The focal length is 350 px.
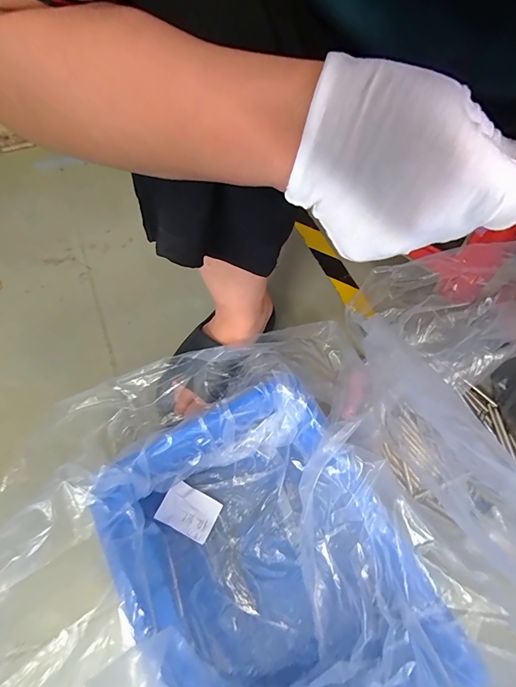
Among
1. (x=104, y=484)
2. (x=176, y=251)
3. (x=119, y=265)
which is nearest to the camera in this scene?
(x=176, y=251)

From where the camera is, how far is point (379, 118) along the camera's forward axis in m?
0.15

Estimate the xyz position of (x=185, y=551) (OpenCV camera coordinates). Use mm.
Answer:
(-92, 263, 440)

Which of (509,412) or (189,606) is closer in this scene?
(189,606)

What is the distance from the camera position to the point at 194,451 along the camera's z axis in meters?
0.41

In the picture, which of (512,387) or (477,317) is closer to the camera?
(477,317)

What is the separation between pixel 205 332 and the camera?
0.50 m

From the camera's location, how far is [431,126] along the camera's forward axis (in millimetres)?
146

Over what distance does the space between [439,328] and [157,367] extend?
35.9 cm

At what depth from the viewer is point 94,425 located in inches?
17.98

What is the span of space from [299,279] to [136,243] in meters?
0.32

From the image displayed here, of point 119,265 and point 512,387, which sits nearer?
point 512,387

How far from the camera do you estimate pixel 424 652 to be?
261 mm

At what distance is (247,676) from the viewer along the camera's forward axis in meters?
0.39

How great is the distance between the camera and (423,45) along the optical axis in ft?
0.65

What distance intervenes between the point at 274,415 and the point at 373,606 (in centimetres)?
21.5

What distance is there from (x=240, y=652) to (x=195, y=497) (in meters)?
0.17

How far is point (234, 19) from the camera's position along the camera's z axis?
193 mm

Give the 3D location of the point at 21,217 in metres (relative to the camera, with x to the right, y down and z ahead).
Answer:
(-0.480, -0.256, 0.707)

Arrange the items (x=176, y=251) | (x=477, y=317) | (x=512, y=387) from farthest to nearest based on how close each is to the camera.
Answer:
(x=512, y=387) > (x=477, y=317) > (x=176, y=251)

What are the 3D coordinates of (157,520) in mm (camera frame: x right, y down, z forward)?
(-130, 229, 450)

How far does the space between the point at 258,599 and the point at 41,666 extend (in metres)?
0.25

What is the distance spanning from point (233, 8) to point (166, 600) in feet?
1.75
